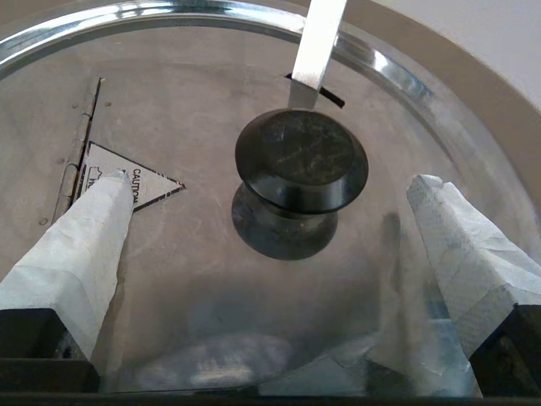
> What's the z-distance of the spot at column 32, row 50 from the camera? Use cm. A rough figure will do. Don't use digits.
Sixteen centimetres
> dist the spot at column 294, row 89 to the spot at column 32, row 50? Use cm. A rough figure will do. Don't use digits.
Twelve centimetres
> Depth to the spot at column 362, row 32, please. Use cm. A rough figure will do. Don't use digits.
Nineteen centimetres
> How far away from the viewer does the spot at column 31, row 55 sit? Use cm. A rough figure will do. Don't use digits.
Sixteen centimetres
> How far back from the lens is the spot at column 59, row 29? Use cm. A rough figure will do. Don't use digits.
Seventeen centimetres
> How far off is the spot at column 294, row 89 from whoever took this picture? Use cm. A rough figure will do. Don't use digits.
Eighteen centimetres
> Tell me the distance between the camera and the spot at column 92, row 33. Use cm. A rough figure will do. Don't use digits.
Seventeen centimetres
